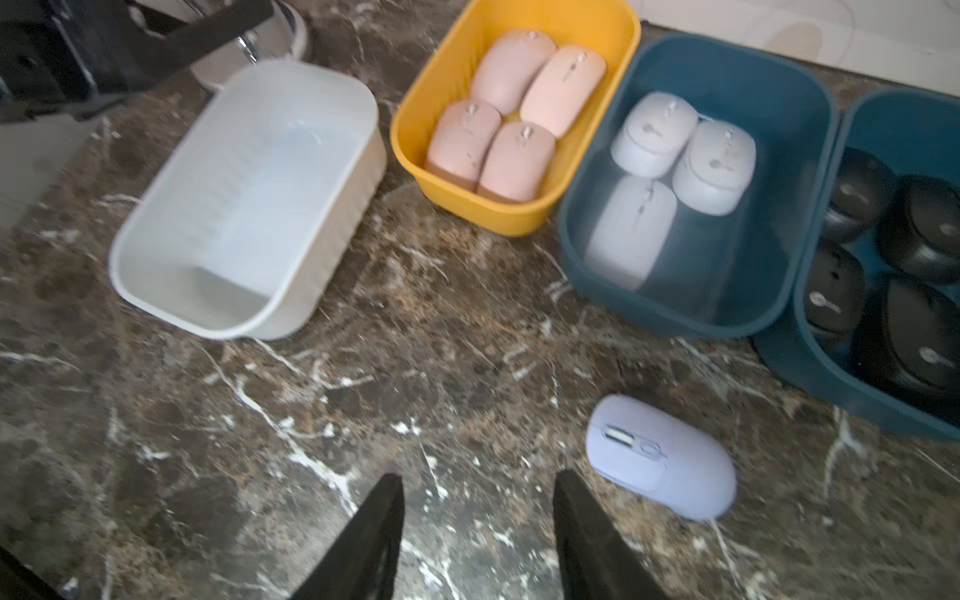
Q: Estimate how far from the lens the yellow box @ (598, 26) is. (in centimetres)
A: It's roughly 34 cm from the lens.
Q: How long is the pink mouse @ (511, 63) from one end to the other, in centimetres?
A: It measures roughly 9 cm.
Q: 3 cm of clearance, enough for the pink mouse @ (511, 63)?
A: No
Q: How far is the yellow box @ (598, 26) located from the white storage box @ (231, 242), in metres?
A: About 0.43 m apart.
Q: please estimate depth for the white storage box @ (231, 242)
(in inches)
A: Roughly 14 in from the viewpoint.
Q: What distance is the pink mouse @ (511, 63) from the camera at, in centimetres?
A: Somewhere near 35 cm.
